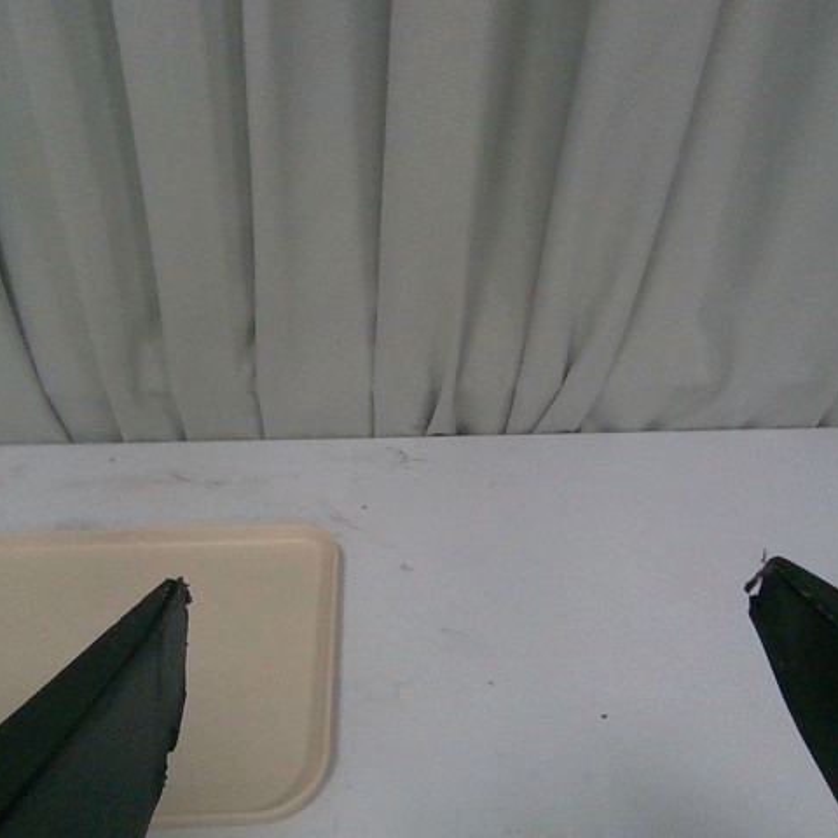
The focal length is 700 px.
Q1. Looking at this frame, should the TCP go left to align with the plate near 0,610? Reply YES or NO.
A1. YES

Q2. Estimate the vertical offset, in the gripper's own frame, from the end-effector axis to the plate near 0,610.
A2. down 0.260 m

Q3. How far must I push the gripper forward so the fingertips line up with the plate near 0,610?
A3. ~0.254 m

